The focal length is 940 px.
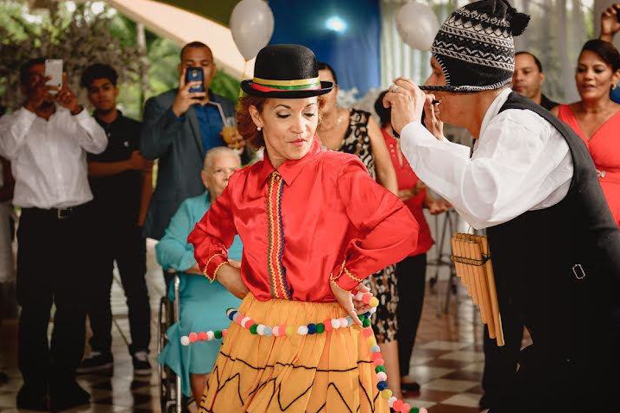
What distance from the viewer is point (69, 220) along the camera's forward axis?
4977 millimetres

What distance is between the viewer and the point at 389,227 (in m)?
2.37

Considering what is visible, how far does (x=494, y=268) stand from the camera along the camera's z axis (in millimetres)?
2265

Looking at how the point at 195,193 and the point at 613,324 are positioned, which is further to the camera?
the point at 195,193

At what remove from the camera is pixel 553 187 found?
206 cm

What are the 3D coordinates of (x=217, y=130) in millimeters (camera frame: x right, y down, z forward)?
(-488, -397, 4959)

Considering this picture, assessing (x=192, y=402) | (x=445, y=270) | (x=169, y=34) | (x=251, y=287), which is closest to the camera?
(x=251, y=287)

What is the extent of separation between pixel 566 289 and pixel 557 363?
177 mm

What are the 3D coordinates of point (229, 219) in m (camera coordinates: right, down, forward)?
(-0.23, 0.04, 2.69)

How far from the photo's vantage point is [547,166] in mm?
2040

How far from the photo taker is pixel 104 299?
578 cm

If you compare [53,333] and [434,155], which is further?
[53,333]

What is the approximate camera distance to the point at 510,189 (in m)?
2.00

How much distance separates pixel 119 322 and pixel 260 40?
3.04 meters

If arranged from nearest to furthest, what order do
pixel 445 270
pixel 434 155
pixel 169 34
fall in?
pixel 434 155
pixel 445 270
pixel 169 34

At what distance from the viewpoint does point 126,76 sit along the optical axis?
790 cm

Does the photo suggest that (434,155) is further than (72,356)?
No

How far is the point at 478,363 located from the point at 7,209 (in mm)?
3048

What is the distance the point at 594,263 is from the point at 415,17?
12.0 ft

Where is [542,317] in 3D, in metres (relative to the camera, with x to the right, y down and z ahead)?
(0.54, 0.26, 2.18)

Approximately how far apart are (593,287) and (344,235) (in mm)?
648

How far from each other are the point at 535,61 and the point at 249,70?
21.8ft

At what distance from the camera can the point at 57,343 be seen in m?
5.01
